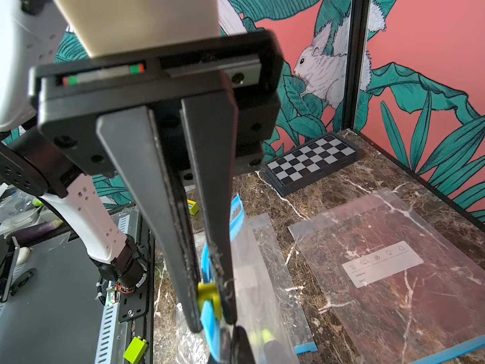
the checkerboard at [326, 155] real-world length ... 25 cm.
